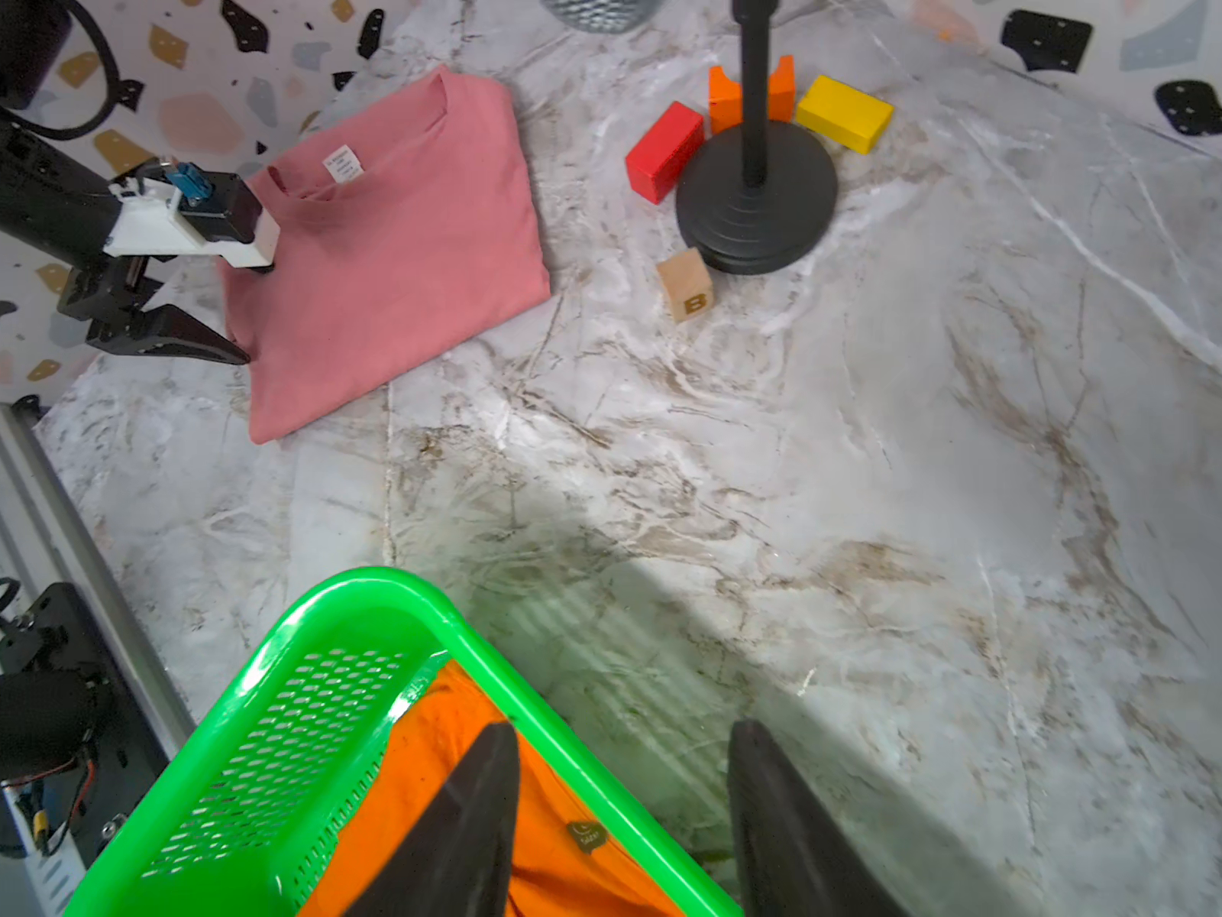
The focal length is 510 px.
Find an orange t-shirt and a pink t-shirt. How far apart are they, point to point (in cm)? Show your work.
Orange t-shirt: at (562, 880), depth ≈ 26.9 cm
Pink t-shirt: at (409, 262), depth ≈ 41.2 cm
Offset in the image plane ≈ 37.8 cm
Depth offset = 41.2 − 26.9 = 14.3 cm
Distance = √(offset in the image plane² + depth offset²) = √(37.8² + 14.3²) = 40.4 cm
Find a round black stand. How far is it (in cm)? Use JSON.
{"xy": [761, 186], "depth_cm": 35.3}
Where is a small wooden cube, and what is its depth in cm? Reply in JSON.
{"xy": [684, 272], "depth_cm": 34.1}
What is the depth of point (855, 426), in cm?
32.3
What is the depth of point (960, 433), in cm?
30.9
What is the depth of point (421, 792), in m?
0.290
